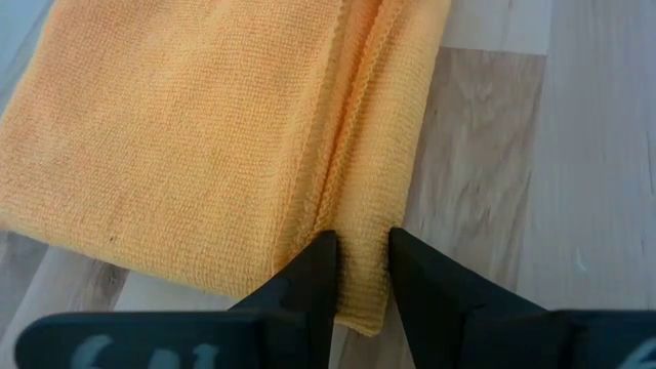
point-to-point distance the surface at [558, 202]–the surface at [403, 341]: 6.5cm
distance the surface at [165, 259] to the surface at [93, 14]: 11.1cm
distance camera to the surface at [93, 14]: 13.8cm
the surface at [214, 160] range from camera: 11.5cm
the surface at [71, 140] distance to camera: 12.6cm
